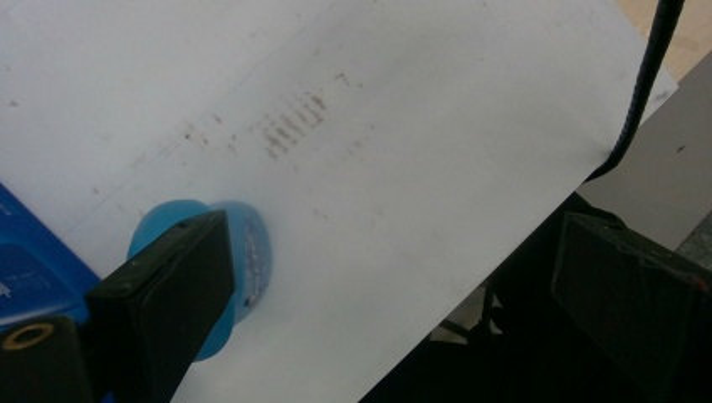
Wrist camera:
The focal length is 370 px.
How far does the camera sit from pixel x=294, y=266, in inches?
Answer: 13.6 inches
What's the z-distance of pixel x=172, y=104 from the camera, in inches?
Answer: 13.2 inches
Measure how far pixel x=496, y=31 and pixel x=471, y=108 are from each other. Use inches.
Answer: 3.3 inches
